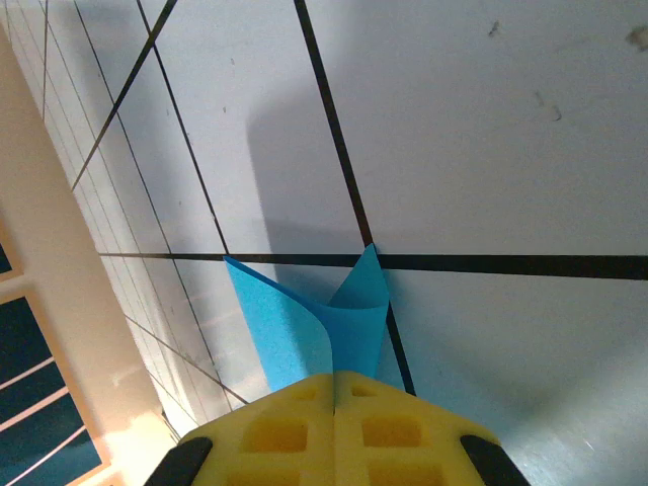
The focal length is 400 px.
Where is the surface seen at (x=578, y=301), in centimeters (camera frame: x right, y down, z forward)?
(4.4, 0.9, 6.9)

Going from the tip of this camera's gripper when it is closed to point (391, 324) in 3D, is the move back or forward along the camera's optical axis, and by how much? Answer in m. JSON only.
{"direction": "forward", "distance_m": 0.018}

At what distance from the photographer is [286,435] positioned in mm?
72

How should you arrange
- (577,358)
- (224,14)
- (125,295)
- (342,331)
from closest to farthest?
(577,358)
(342,331)
(224,14)
(125,295)

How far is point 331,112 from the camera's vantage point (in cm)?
10.0

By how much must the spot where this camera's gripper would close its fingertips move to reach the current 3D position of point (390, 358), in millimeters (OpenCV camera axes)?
(17, -2, 24)

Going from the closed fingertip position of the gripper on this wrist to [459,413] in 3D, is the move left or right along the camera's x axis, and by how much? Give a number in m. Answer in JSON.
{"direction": "right", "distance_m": 0.033}

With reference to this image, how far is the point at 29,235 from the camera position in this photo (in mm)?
599

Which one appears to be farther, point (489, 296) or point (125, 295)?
point (125, 295)

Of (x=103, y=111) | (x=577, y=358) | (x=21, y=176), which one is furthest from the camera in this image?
(x=21, y=176)

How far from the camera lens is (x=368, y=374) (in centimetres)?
10.7

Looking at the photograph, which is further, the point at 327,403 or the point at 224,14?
the point at 224,14

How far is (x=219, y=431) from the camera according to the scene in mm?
66

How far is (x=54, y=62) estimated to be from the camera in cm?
35.5

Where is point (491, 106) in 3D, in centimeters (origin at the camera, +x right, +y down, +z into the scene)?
(2.9, -2.4, 6.8)

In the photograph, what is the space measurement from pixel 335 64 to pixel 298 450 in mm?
82

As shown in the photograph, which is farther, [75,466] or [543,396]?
[75,466]

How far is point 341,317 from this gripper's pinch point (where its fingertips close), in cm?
1.8

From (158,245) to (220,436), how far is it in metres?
0.248

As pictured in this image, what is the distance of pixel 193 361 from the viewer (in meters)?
0.338

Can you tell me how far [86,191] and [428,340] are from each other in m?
0.494

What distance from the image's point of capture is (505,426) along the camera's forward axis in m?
0.092

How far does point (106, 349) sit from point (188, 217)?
563 mm

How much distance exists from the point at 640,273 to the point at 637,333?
0.010 m

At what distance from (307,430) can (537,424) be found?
0.052 meters

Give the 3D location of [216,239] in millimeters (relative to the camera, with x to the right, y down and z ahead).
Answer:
(-52, -4, 193)

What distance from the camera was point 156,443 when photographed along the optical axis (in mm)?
708
